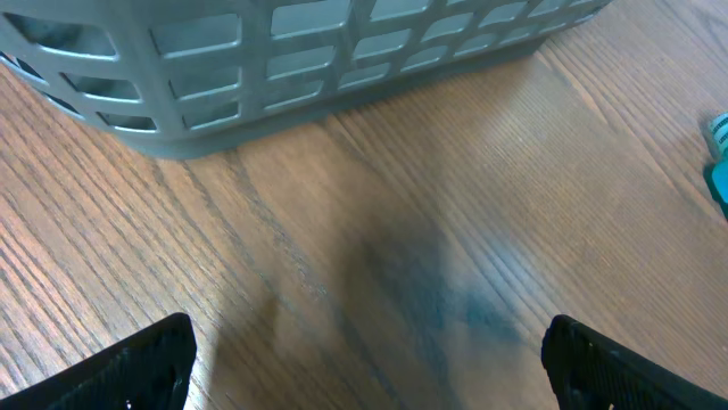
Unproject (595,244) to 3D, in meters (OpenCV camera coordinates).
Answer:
(0.149, 0.025, 0.239)

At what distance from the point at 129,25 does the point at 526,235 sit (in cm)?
21.8

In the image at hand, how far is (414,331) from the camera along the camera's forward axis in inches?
7.40

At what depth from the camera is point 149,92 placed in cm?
12.0

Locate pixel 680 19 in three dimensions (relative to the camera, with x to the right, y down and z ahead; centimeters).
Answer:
(32.5, -19.2, 37.8)

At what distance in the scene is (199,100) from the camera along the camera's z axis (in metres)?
0.14

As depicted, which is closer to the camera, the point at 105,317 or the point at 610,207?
the point at 105,317

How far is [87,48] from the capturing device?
0.11m

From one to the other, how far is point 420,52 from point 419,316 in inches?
5.23

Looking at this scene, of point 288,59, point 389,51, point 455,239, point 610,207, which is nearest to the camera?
point 288,59

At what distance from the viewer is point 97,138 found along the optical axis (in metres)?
0.18

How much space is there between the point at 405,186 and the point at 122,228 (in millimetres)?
146

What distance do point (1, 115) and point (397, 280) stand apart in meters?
0.21

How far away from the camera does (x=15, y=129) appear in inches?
6.82

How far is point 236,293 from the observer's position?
0.17 m

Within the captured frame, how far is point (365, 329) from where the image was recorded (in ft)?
0.60

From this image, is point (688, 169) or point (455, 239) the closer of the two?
point (455, 239)

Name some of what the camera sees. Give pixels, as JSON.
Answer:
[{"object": "basket", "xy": [284, 57]}]
